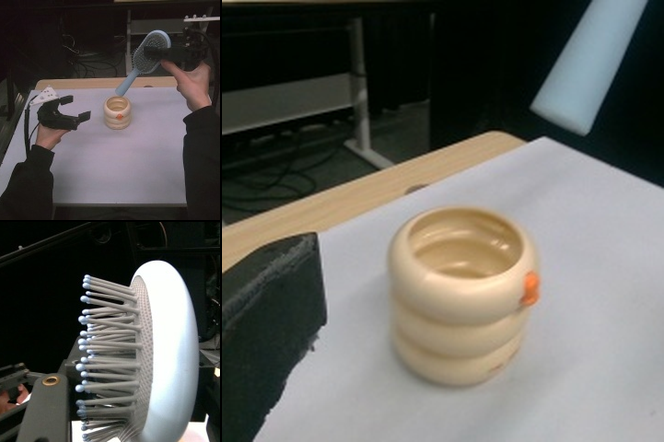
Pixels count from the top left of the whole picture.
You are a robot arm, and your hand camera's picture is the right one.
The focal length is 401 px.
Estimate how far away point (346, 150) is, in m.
1.98
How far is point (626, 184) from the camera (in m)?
0.57
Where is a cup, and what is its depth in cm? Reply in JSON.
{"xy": [462, 295], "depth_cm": 23.5}
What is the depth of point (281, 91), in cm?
156.9
